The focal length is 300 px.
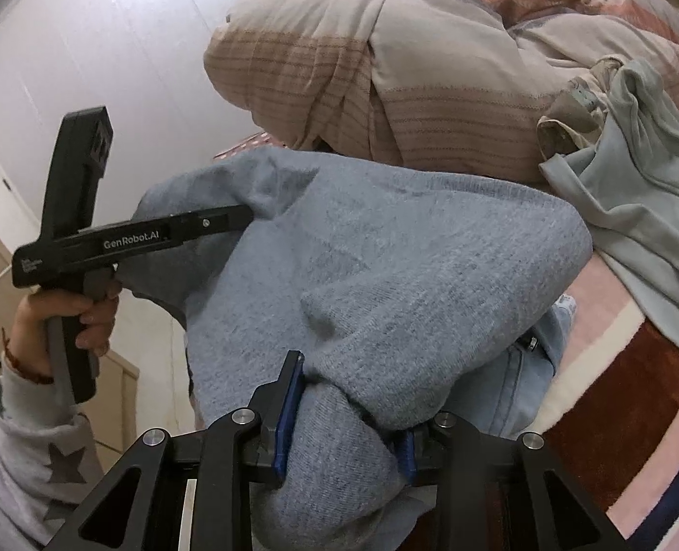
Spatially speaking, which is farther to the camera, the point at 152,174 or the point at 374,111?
the point at 152,174

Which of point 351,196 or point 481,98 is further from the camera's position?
point 481,98

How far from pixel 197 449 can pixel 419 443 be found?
2.39 inches

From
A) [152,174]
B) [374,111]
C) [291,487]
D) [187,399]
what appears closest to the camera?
[291,487]

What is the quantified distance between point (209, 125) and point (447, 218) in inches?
73.56

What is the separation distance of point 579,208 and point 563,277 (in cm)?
16.0

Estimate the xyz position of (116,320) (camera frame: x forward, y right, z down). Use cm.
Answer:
(143.6, -135.8, 26.5)

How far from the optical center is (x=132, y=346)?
119.6 centimetres

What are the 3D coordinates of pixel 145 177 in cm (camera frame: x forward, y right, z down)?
(153.5, -122.6, -63.1)

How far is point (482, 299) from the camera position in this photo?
8.7 cm

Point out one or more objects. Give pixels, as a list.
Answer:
- pale green garment [647, 227]

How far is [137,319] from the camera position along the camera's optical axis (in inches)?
52.87

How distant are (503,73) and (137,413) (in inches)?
55.44

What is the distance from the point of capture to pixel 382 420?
0.07m

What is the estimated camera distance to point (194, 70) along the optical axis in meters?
1.29

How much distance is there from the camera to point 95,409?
0.73 m

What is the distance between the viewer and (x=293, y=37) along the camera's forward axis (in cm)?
23.7

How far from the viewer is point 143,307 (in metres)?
1.39
